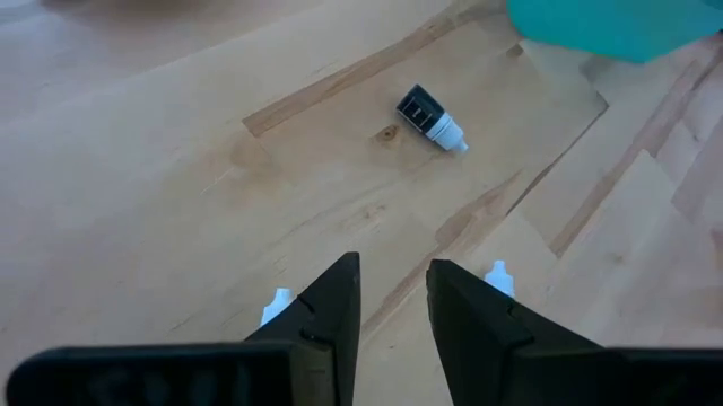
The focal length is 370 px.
Taking depth into account, the lone dark vial at 430,118 and the spot at 567,248 are 12.6 centimeters apart.
Taking depth into account, the spot at 196,84 and the spot at 336,88 are 7.5 centimeters apart.
Taking depth into account, the spot at 506,218 and the spot at 158,128 are 19.9 centimeters apart.
Taking depth into account, the spot at 697,191 and the spot at 336,253 are 32.9 centimeters apart.
In this photo, of the spot at 336,253 and the lone dark vial at 430,118, the more distant one is the lone dark vial at 430,118.
